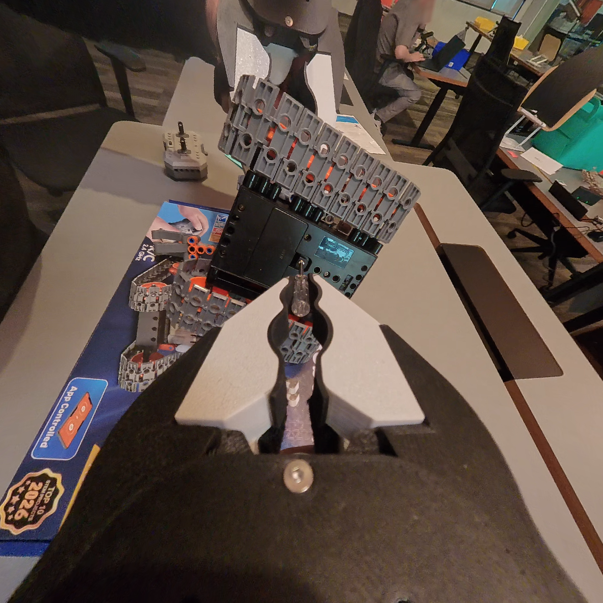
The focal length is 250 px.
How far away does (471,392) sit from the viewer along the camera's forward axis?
0.321 metres

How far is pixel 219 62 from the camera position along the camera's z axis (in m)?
0.188

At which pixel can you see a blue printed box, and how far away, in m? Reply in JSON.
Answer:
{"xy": [98, 359], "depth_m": 0.204}

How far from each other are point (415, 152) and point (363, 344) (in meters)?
3.562

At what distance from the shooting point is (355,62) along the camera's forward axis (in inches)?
92.26

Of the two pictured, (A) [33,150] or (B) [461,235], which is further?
(A) [33,150]

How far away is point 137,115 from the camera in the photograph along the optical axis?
6.996 feet

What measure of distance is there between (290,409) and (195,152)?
429 mm

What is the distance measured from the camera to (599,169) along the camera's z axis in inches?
65.61

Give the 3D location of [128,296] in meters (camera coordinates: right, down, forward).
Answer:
(-0.163, -0.005, 0.238)

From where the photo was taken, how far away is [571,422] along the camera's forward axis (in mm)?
327

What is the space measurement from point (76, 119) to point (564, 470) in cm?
187.4

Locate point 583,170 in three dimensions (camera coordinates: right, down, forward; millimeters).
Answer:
(1856, -866, 1667)

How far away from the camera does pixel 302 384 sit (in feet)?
0.746

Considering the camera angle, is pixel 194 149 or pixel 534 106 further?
pixel 534 106

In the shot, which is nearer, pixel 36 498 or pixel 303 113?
pixel 303 113

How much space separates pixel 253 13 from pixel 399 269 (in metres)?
0.343

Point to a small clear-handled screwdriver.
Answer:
[299,298]

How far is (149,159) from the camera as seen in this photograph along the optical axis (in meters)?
0.436
